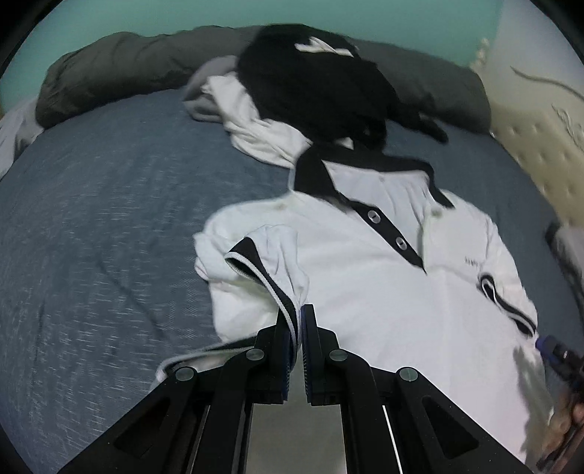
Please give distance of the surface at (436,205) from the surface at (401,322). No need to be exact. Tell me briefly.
I get 20 cm.
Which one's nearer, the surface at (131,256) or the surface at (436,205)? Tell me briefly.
The surface at (131,256) is closer to the camera.
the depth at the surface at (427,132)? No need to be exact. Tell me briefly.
Its depth is about 53 cm.
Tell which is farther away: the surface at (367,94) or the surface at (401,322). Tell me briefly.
Farther: the surface at (367,94)
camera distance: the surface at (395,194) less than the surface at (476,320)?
no
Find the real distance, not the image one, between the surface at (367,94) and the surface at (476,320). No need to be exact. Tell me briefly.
roughly 43 cm
